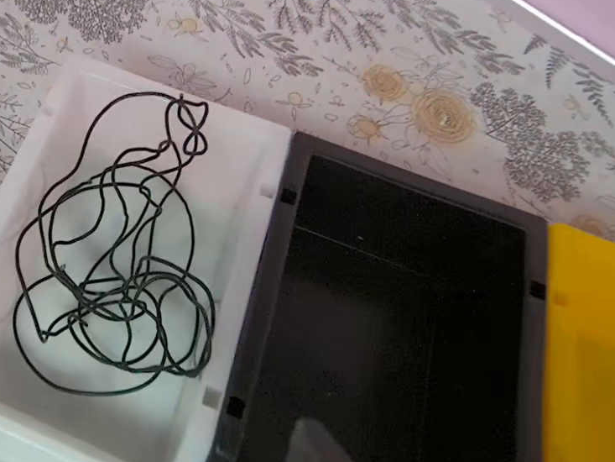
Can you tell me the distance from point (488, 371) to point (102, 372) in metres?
0.181

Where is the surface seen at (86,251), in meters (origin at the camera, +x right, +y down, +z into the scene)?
(-0.125, 0.013, 0.309)

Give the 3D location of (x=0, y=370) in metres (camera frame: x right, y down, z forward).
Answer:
(-0.158, 0.071, 0.276)

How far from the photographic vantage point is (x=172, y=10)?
0.383 m

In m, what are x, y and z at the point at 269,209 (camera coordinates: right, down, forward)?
(-0.019, -0.010, 0.266)

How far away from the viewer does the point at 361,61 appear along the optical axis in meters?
0.412

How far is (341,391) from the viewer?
12.98 inches

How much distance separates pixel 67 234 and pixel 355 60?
229 mm

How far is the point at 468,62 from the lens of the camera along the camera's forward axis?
438 mm

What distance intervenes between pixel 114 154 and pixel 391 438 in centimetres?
19.4

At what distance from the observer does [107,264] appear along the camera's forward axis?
0.311 m

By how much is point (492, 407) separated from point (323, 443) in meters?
0.209

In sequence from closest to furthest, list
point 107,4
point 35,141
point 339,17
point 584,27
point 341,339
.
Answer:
point 35,141
point 341,339
point 107,4
point 339,17
point 584,27

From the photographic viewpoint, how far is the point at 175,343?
310mm

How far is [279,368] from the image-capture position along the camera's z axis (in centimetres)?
32.3

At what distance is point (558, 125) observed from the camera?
438mm

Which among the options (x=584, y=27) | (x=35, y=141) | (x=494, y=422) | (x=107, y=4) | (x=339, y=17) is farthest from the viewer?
(x=584, y=27)

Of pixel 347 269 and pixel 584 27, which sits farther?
pixel 584 27

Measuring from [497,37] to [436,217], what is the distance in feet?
0.671

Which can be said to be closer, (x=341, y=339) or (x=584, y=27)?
(x=341, y=339)

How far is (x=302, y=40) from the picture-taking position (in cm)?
40.5

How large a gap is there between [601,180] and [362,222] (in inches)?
7.22

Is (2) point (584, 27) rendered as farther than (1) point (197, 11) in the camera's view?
Yes
